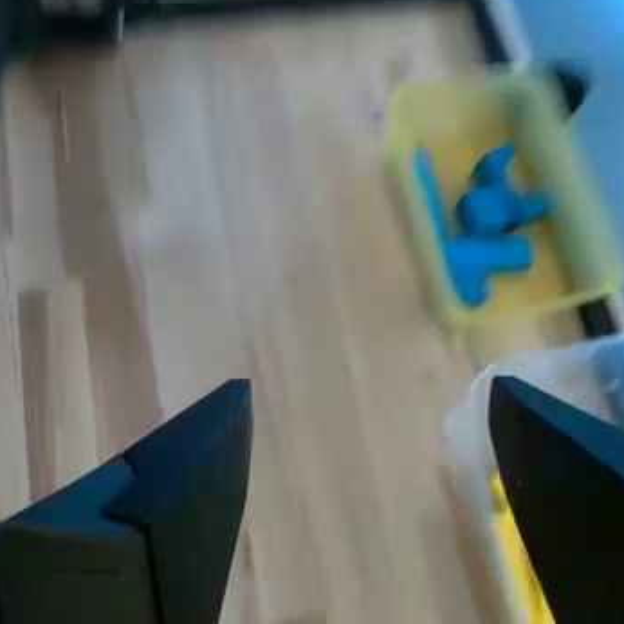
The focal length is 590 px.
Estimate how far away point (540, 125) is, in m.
0.468
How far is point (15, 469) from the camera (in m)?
0.376
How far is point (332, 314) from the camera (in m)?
0.439
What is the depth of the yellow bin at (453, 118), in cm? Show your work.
True span: about 14.0 cm
Edges: (409, 222), (583, 164)
Apparent span = sqrt((583 - 409)^2 + (222 - 164)^2) = 183 px
Distance = focal length * true span / apparent span = 590 * 14.0 / 183 = 45.1 cm
